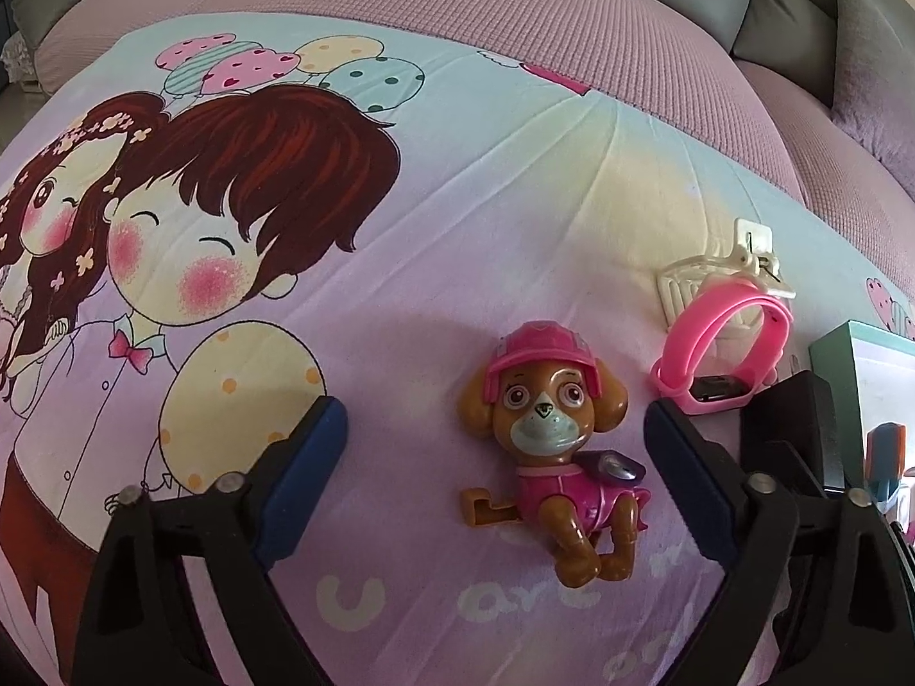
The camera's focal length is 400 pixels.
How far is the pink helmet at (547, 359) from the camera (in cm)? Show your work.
Real span: about 3.0 cm
Edge pixels: (489, 363), (594, 357)
Span in pixels = sqrt((594 - 489)^2 + (363 - 357)^2) = 105 px
Distance from the camera = focal length * real span / span in pixels = 400 * 3.0 / 105 = 11.4 cm
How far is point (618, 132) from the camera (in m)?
0.213
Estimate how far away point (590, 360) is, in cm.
10.9
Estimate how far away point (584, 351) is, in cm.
11.1
